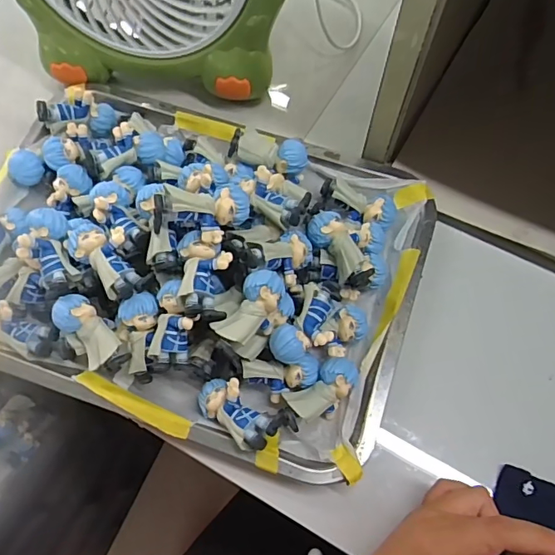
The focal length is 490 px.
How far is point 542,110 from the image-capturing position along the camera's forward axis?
74.6cm

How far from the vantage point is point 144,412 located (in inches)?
12.90

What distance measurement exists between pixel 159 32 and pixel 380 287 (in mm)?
277

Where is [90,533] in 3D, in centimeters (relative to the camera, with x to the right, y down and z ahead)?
(-26.9, 36.8, 66.3)

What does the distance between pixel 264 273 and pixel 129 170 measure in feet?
0.487

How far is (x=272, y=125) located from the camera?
0.460 meters

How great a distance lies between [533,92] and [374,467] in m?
0.667

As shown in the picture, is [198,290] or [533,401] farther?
[533,401]

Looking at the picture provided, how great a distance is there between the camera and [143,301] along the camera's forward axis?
1.092 ft

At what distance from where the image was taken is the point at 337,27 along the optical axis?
0.511m

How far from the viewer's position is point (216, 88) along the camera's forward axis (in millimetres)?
443

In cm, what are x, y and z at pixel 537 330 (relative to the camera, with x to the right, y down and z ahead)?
(23.1, 4.8, 43.9)

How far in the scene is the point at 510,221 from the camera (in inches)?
16.00

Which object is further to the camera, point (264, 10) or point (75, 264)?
point (264, 10)

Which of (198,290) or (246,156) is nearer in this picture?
(198,290)

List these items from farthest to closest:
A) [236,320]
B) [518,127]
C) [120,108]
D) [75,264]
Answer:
[518,127], [120,108], [75,264], [236,320]

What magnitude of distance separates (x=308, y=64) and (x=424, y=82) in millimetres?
112

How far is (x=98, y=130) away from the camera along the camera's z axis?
428 mm

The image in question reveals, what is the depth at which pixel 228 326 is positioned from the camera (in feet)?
1.003

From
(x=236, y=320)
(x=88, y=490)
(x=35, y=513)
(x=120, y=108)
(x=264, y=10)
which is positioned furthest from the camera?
(x=88, y=490)

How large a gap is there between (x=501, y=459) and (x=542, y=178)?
0.475 metres

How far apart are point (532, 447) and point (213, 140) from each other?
42.0 cm

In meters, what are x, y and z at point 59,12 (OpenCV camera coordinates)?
(-0.175, -0.210, 0.406)
